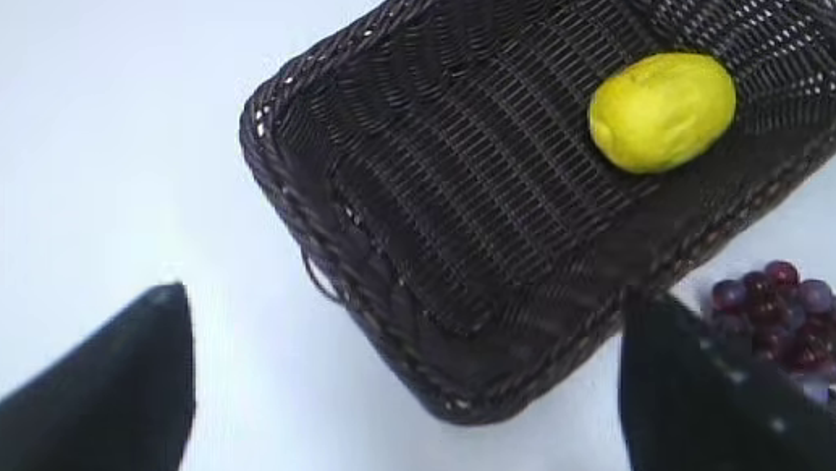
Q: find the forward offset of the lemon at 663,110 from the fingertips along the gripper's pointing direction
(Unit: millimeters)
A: ~338 millimeters
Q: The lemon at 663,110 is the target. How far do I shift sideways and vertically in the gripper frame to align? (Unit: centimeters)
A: 15.4 centimeters right; 8.1 centimeters down
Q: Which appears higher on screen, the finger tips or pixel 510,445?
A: the finger tips
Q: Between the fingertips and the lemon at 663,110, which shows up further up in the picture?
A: the lemon at 663,110
